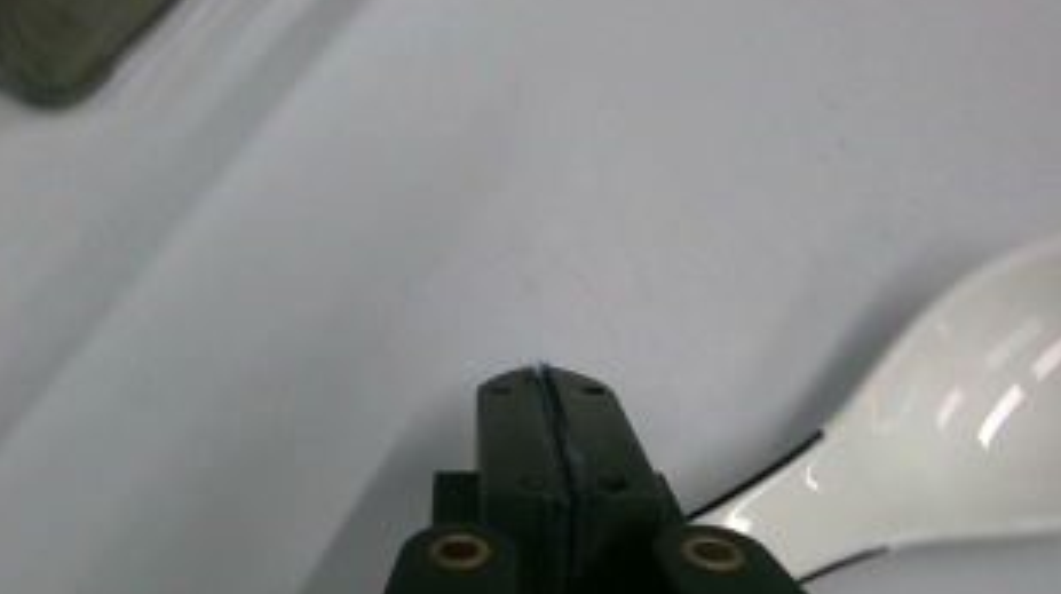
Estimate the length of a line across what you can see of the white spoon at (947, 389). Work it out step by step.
Actual size: about 4.1 cm
Edge pixels: (933, 305), (974, 539)
Apparent size = sqrt((974 - 933)^2 + (539 - 305)^2) = 238 px
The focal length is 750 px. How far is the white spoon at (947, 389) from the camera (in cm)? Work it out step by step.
Depth = focal length * actual size / apparent size = 750 * 4.1 / 238 = 12.9 cm
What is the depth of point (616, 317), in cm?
13.0
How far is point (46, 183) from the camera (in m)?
0.132
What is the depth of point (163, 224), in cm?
13.1
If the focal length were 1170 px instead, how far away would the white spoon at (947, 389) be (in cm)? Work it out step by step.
Depth = focal length * actual size / apparent size = 1170 * 4.1 / 238 = 20.2 cm
